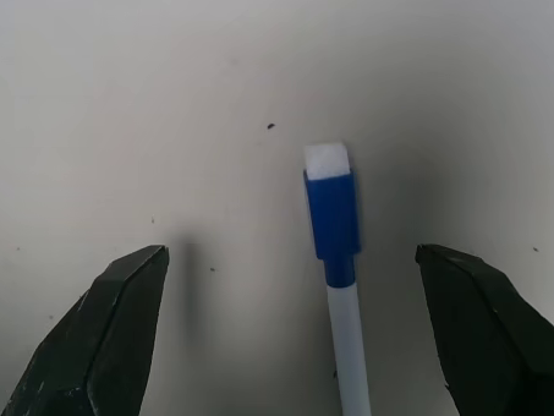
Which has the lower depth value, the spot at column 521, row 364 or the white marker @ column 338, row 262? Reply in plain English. The spot at column 521, row 364, I think.
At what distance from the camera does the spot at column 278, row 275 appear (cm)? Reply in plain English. 14.7 centimetres or so.
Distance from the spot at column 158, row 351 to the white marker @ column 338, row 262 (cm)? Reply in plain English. Somewhere around 6.5 centimetres.
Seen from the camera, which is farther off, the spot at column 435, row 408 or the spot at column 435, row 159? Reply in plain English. The spot at column 435, row 408, I'd say.
